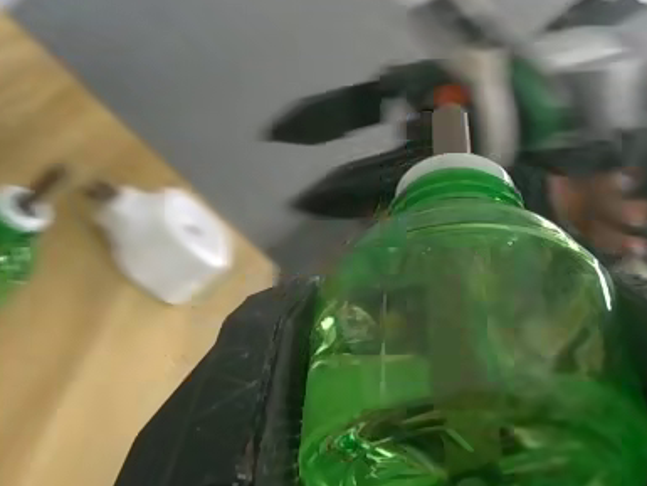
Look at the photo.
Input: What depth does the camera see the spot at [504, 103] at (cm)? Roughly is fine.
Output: 25
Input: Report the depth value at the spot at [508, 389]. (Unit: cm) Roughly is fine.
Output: 7
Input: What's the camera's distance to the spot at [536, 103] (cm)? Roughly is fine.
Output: 26
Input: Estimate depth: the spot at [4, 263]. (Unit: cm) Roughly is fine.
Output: 29
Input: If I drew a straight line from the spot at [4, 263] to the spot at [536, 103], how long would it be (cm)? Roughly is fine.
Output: 23
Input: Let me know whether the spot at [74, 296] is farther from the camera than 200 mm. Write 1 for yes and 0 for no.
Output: 1
